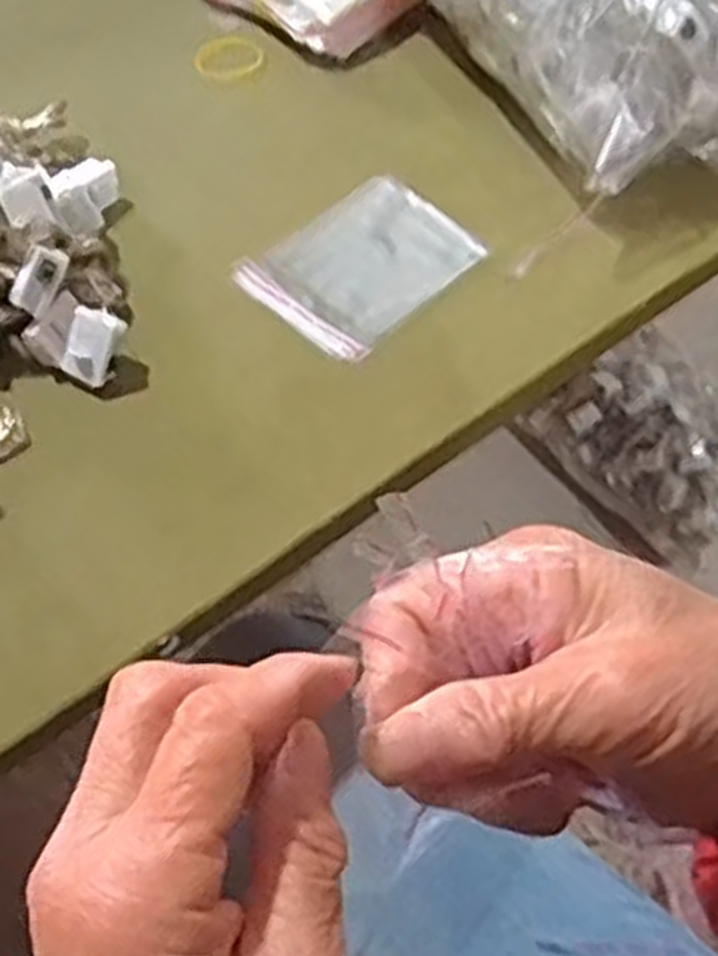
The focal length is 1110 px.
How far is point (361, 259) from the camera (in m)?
0.470
